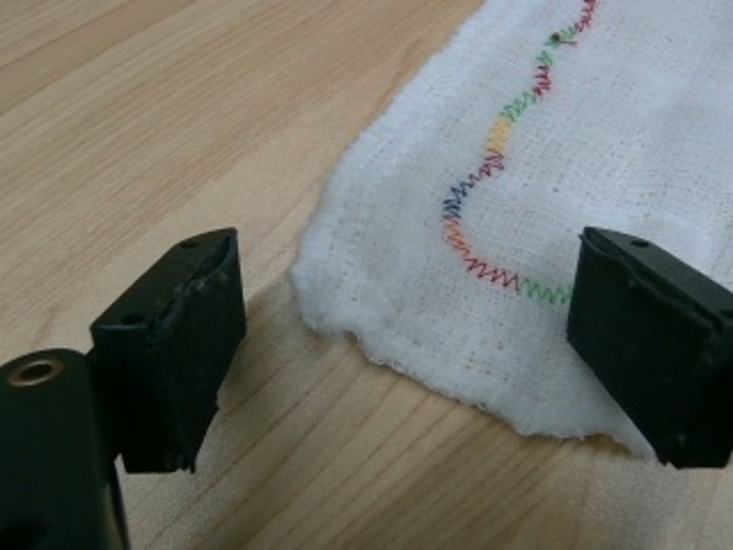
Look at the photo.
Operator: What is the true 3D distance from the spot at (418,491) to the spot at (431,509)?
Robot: 4 mm
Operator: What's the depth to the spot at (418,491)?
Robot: 90 mm
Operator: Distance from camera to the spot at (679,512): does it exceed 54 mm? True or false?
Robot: true
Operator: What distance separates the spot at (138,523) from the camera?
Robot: 87 mm
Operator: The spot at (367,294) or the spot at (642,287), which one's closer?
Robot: the spot at (642,287)
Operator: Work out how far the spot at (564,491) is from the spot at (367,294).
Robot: 53 mm
